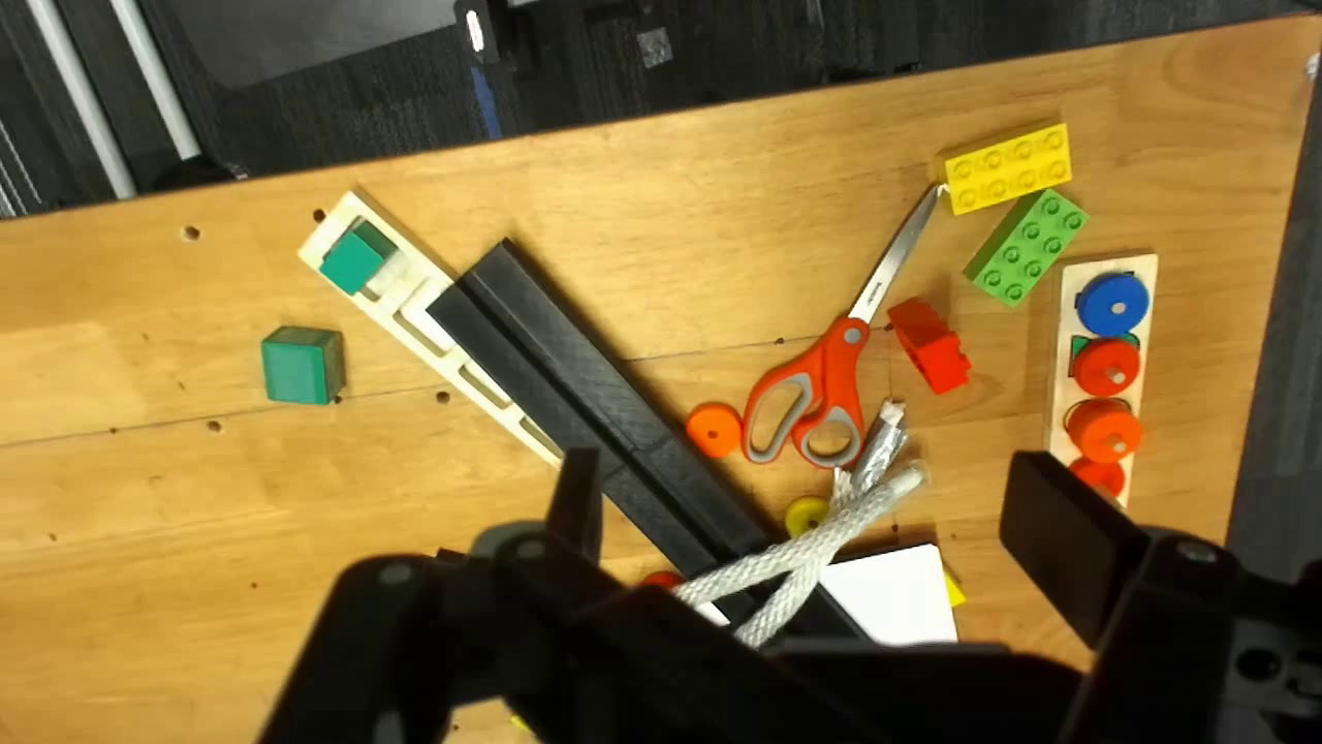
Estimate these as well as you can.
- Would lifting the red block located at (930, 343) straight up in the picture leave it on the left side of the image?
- No
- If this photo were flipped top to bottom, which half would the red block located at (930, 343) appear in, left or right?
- Right
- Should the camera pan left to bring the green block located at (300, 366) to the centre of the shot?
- Yes
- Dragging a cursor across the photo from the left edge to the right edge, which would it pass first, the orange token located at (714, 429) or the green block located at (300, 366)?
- The green block
